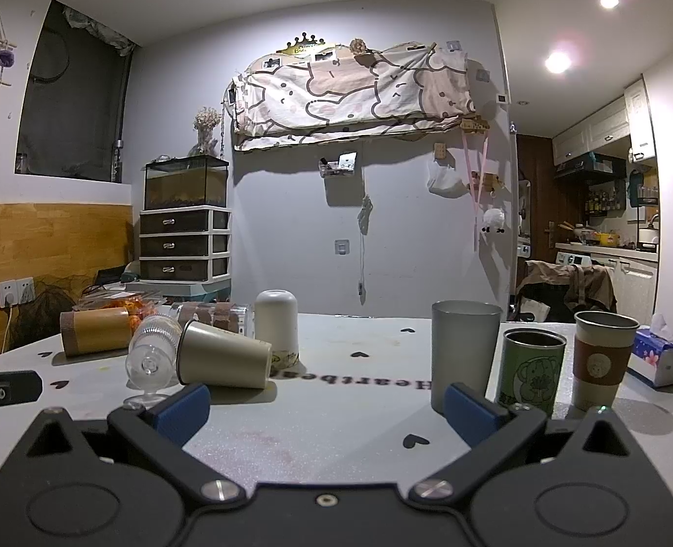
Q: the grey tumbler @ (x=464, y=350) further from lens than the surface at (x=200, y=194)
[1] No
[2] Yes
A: [1]
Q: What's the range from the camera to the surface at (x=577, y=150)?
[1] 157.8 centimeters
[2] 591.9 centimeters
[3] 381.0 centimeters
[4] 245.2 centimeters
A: [4]
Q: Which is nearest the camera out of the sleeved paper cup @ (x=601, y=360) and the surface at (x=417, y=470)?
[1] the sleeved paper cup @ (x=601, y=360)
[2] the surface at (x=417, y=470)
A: [2]
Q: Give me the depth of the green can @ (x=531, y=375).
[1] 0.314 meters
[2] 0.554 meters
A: [1]
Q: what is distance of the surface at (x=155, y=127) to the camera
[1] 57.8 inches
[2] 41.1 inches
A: [1]
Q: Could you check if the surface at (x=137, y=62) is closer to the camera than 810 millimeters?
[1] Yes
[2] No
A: [2]
